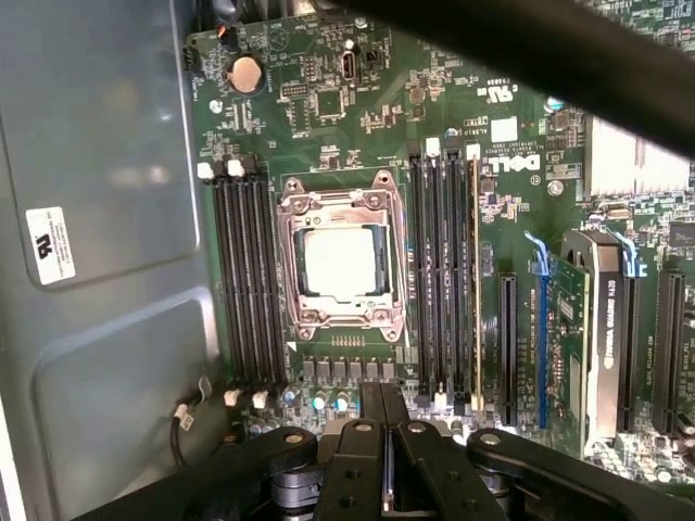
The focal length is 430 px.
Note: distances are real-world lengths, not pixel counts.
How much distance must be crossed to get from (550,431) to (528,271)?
9.1 centimetres

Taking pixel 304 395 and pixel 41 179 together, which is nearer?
pixel 41 179

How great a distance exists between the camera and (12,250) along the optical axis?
0.16m

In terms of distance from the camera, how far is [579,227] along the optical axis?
0.23m

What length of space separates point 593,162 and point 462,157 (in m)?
0.07

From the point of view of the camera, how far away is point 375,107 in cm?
24.1

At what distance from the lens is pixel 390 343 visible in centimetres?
27.0

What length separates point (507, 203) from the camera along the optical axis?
0.24 meters

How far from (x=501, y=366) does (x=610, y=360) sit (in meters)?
0.08

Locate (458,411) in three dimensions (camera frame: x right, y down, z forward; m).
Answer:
(0.066, 0.088, 0.256)

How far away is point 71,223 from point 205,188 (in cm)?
9.9

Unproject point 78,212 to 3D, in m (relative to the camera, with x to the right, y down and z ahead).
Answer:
(-0.118, -0.024, 0.186)

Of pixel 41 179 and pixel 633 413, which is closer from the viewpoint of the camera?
pixel 41 179

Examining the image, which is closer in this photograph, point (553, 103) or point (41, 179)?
point (41, 179)

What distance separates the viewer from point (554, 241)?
0.770ft

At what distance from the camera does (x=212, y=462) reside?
9.6 cm

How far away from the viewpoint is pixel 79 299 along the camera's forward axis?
0.18m

